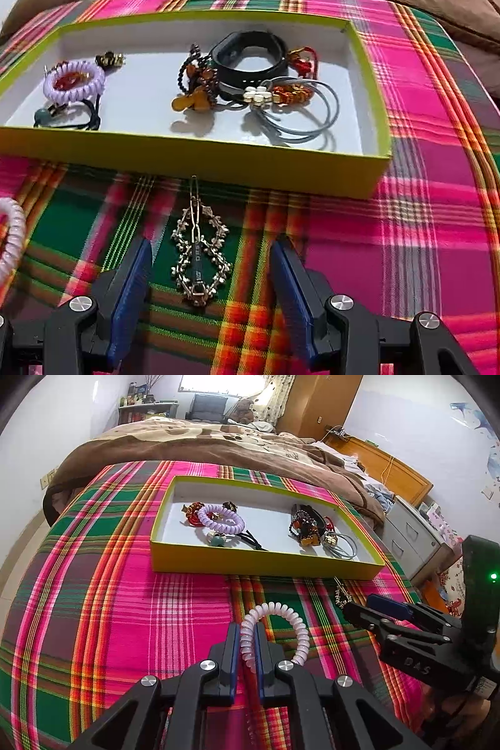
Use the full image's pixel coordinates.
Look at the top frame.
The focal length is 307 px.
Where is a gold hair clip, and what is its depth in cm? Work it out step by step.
Pixel: (200, 257)
Endpoints: (173, 242), (224, 242)
Apparent span = 224 − 173 = 51 px
Actual span ≈ 2.4 cm
Depth = focal length × actual span / apparent span = 307 × 2.4 / 51 = 14.4 cm
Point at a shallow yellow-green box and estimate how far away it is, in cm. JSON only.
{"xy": [161, 152], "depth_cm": 14.9}
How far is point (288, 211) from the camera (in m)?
0.14
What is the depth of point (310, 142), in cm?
16.9
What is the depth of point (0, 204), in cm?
13.7
